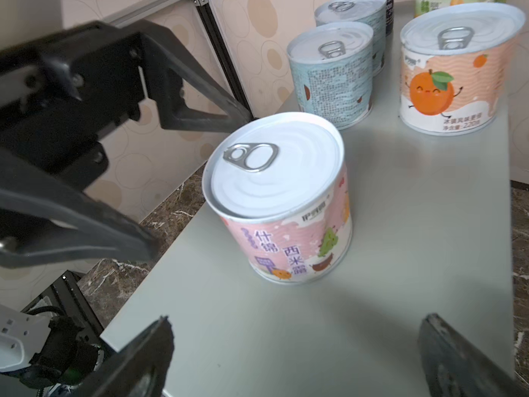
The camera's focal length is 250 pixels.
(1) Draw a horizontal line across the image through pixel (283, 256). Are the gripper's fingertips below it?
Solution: Yes.
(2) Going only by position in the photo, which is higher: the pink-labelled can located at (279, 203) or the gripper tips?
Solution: The pink-labelled can located at (279, 203) is higher in the photo.
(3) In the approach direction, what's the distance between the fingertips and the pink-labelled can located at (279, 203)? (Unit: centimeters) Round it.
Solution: Estimated 4cm.
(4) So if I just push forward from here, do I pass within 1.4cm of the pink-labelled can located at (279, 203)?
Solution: No.
